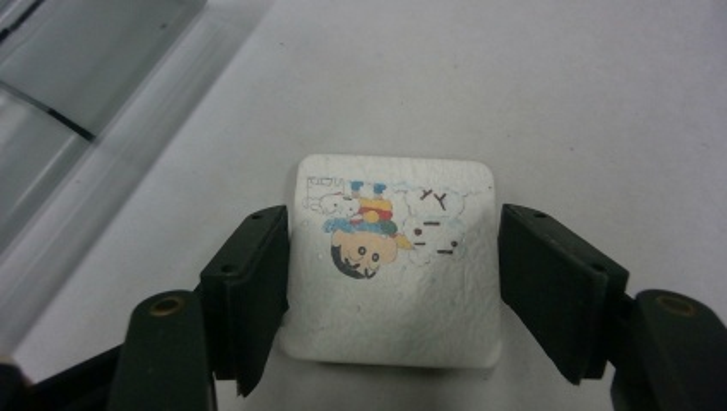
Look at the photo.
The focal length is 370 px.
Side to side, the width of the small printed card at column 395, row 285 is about 4.9 cm.
